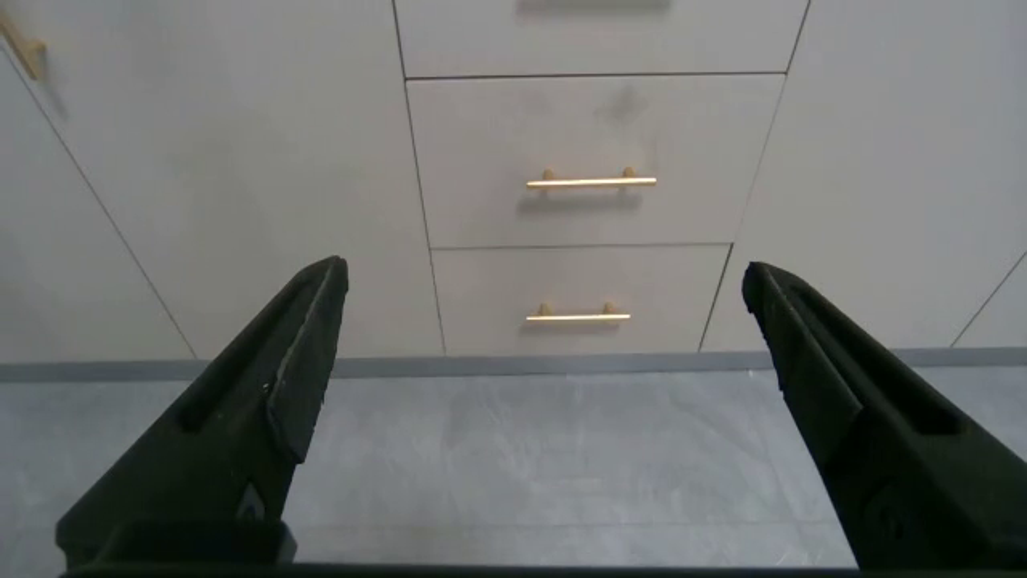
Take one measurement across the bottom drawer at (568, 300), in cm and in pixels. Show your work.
Real span ≈ 36.8 cm
Edge pixels: (441, 302), (713, 298)
Span in pixels = sqrt((713 - 441)^2 + (302 - 298)^2) = 272 px
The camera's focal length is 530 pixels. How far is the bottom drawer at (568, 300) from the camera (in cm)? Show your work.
Depth = focal length * real span / span in pixels = 530 * 36.8 / 272 = 71.7 cm
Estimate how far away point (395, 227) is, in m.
0.619
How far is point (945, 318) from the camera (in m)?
0.743
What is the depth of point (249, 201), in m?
0.594
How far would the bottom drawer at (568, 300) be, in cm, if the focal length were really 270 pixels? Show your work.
Depth = focal length * real span / span in pixels = 270 * 36.8 / 272 = 36.5 cm
